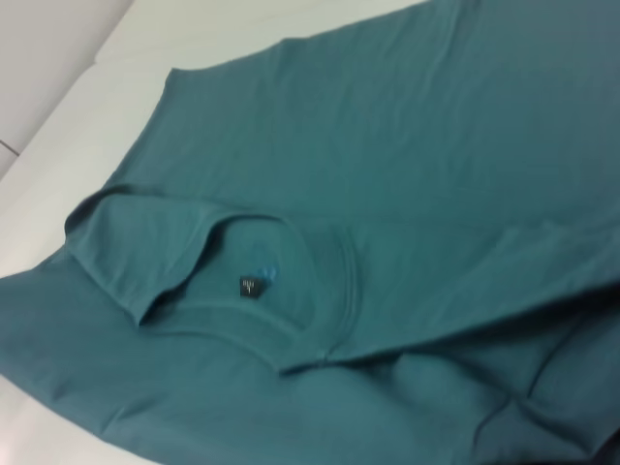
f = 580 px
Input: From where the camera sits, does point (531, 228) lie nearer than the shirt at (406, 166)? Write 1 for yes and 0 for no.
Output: 1
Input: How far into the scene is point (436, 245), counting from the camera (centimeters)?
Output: 32.9 cm
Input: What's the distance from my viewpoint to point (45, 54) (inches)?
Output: 34.9 in
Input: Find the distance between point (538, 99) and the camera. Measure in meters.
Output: 0.344 m
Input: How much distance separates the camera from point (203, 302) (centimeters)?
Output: 41.1 cm
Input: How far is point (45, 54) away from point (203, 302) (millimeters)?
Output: 659 mm
